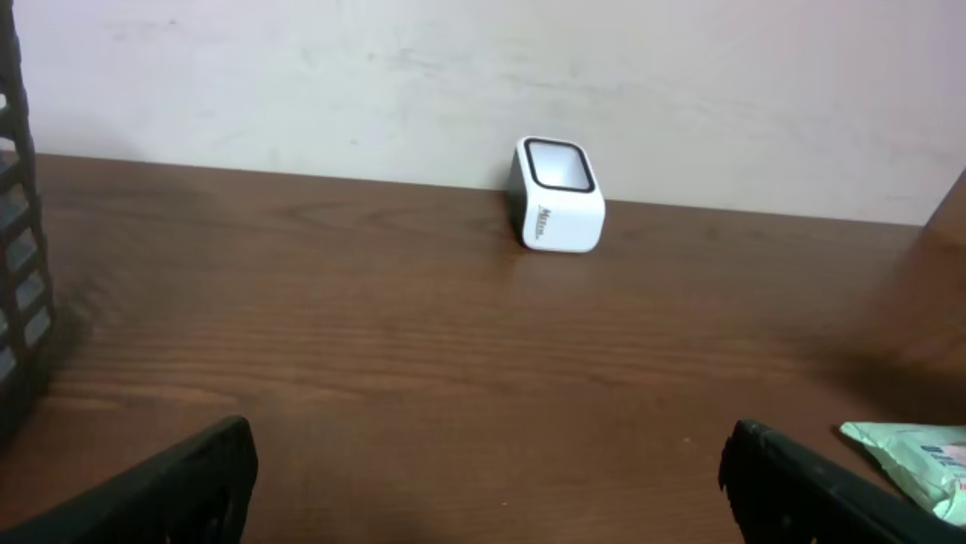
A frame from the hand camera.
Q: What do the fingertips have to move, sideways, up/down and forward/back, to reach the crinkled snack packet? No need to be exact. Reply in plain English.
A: To get to the crinkled snack packet: 29 centimetres to the right, 18 centimetres down and 17 centimetres forward.
